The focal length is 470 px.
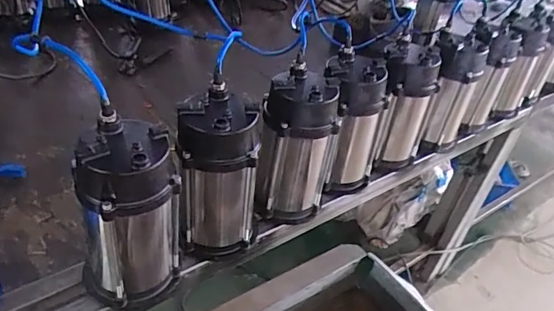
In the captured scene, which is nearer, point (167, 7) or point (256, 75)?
point (256, 75)

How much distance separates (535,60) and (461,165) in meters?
0.377

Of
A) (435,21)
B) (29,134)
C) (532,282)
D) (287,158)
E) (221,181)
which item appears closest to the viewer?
(221,181)

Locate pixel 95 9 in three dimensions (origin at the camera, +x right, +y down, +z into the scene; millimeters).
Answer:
(-491, -395, 1259)

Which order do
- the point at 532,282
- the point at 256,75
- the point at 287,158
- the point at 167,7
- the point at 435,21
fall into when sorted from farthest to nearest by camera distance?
the point at 532,282 → the point at 435,21 → the point at 167,7 → the point at 256,75 → the point at 287,158

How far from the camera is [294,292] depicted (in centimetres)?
73.6

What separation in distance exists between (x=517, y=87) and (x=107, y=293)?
1063 millimetres

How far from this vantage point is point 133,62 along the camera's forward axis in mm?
1177

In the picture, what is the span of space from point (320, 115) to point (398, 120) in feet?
0.924

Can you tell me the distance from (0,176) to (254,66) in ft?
1.893

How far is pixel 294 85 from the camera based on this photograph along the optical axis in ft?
2.411

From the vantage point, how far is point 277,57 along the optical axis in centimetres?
101.4

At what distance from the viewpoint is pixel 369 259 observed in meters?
0.808

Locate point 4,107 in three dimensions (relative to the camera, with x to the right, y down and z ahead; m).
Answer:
(-0.603, -0.106, 1.031)

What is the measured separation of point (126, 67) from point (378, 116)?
66.3 centimetres

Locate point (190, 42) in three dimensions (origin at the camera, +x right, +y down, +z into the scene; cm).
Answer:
(-23.1, -30.2, 124.6)

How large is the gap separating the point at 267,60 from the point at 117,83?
39.9 centimetres

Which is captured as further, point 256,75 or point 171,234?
point 256,75

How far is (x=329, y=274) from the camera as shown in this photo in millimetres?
775

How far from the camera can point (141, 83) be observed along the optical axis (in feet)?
3.715

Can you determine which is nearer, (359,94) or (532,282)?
(359,94)

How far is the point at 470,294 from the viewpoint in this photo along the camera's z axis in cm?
171.0

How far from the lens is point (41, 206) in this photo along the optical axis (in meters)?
0.803
